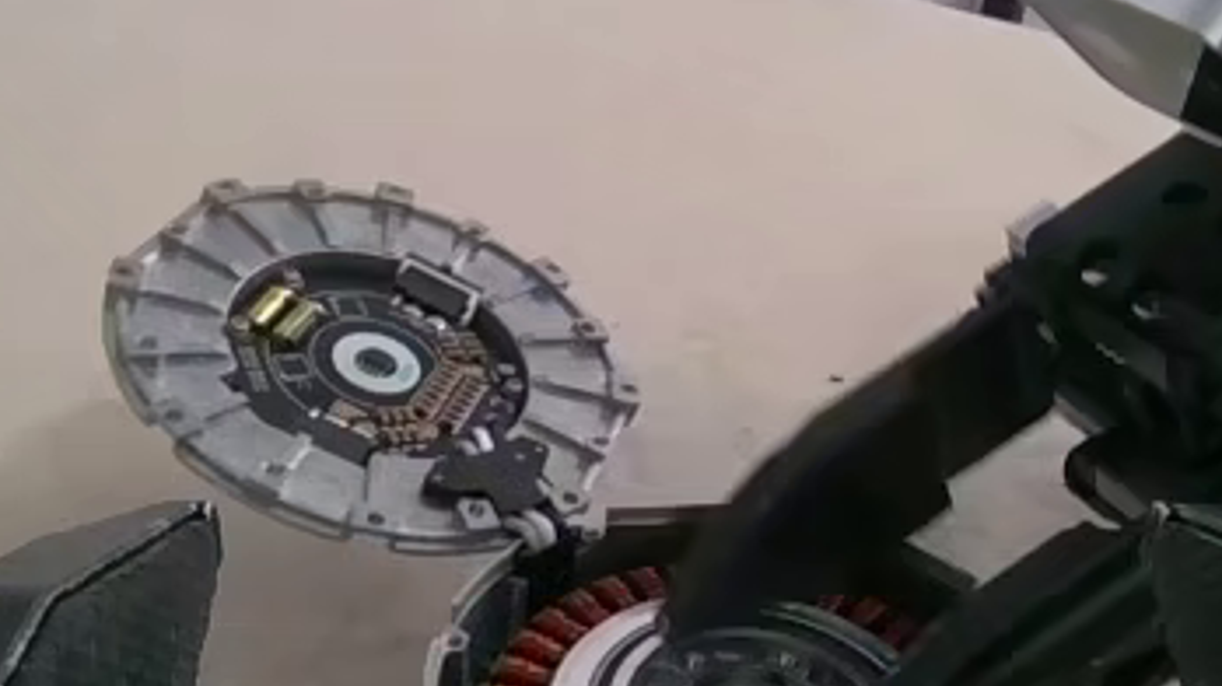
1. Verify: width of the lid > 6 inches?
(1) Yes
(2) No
(2) No
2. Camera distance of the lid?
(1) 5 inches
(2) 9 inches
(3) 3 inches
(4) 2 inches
(2) 9 inches
